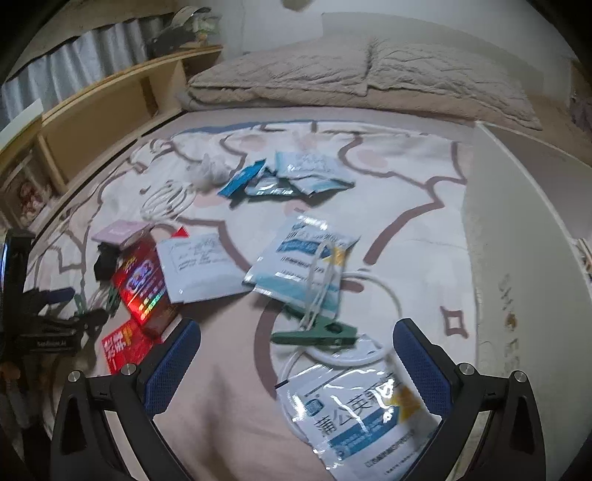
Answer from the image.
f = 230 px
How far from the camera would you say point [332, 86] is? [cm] Close to 57.2 cm.
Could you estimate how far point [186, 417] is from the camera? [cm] Around 11.2 cm.
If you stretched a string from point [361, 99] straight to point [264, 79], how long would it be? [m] Approximately 0.347 m.
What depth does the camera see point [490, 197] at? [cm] About 13.2 cm from the camera.
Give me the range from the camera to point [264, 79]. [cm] It's roughly 62.3 cm from the lens.
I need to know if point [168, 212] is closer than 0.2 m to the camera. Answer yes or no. no
